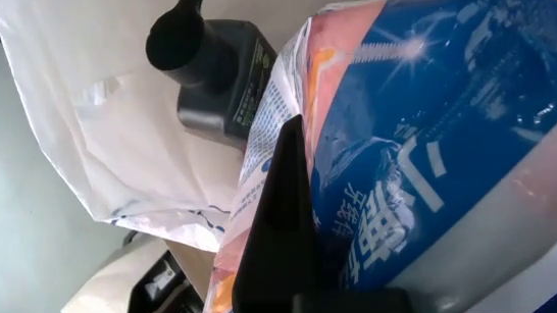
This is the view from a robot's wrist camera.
Tell me how far into the scene pixel (342, 255) sits, measured from the camera. Report lengths in centimeters. Reply in plain English.
Answer:
Close to 7.3 cm.
From the camera's point of view, is the pouch @ (442, 170) or pixel (104, 295) farther away? Reply in plain English.
Answer:
Pixel (104, 295), I'd say.
Which sits closer to the camera, pixel (380, 153) or pixel (11, 177), in this frame? Reply in plain English.
Answer:
Pixel (380, 153), I think.
As seen in the photo, which lies farther from the camera: pixel (273, 203) or pixel (363, 245)? Reply in plain English.
Answer:
Pixel (273, 203) is further away.
